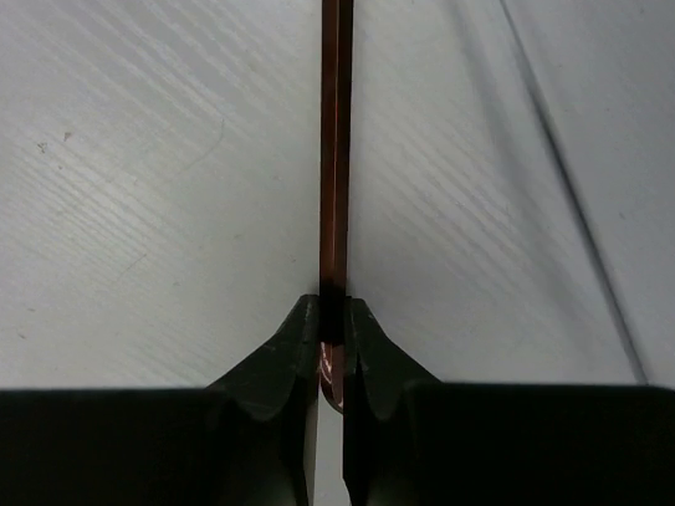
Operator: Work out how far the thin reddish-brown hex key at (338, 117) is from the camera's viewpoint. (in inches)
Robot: 5.3
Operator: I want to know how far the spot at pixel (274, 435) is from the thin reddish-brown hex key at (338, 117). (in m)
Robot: 0.093
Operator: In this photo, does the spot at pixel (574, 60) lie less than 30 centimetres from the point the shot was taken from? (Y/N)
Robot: Y.
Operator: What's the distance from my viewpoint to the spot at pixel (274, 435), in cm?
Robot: 6.4
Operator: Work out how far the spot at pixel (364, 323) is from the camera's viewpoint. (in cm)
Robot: 11.7
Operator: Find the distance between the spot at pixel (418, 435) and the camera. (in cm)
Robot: 4.0
